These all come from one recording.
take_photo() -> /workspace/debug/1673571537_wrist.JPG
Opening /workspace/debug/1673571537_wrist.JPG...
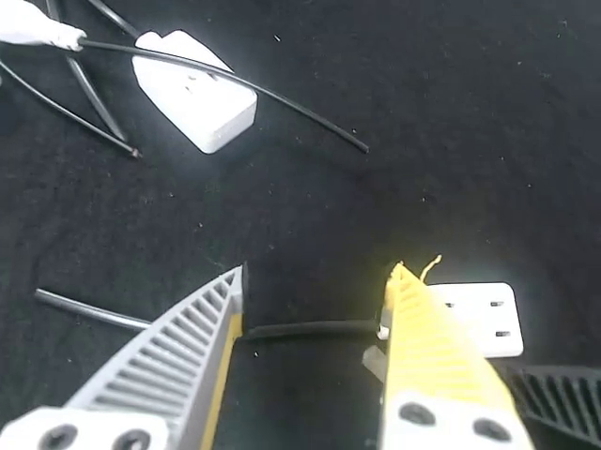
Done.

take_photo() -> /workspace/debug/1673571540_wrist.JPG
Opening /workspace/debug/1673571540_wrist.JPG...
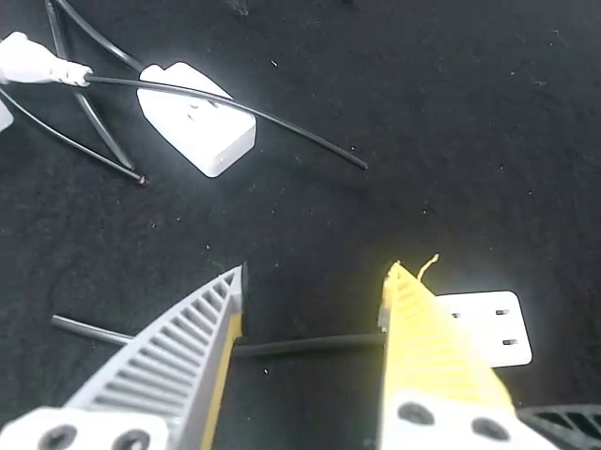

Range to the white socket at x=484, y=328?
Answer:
roughly 17.1 cm
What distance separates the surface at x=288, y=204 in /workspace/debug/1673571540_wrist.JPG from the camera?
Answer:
roughly 19.5 cm
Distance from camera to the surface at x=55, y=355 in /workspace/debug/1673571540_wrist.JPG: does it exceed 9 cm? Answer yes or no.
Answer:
yes
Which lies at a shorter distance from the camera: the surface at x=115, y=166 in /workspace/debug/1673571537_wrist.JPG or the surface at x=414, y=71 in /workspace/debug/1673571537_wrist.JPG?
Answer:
the surface at x=115, y=166 in /workspace/debug/1673571537_wrist.JPG
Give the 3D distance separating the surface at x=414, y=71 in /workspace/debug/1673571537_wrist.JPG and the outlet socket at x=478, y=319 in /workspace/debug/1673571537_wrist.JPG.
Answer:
roughly 13.4 cm
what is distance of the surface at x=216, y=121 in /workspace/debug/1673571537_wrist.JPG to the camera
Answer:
roughly 16.9 cm
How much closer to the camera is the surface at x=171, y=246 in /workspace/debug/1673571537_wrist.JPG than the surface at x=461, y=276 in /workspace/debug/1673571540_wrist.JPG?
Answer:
2.9 cm
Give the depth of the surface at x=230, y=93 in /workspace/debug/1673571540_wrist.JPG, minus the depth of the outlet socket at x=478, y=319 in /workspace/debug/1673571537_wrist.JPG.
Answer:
4.5 cm
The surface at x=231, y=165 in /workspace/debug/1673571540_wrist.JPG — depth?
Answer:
roughly 19.7 cm
